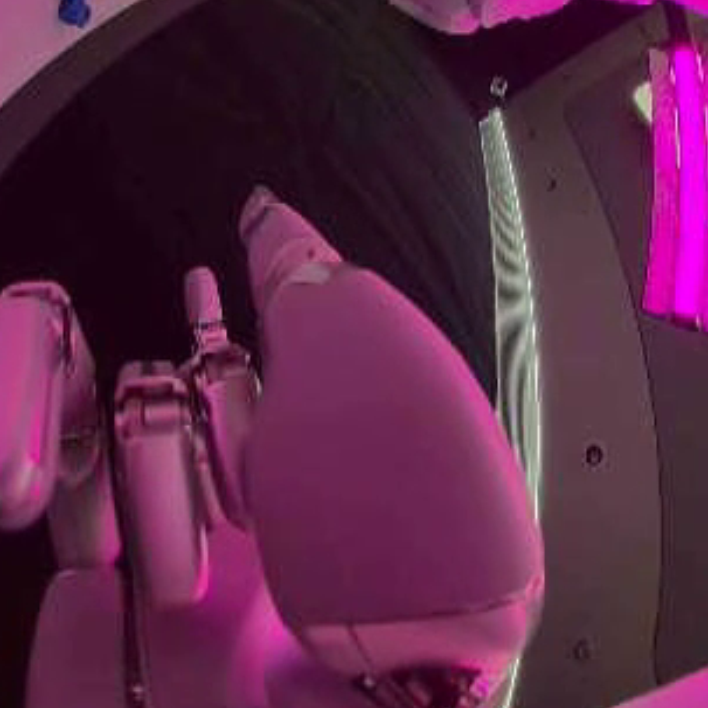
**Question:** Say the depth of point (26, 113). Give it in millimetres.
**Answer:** 140

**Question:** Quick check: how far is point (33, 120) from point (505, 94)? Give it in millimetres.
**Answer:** 3205

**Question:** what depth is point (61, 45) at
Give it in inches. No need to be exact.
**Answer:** 5

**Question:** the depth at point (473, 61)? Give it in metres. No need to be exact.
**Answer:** 2.22

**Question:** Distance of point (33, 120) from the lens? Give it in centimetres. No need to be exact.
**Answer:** 15

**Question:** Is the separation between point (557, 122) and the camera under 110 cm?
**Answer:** No.

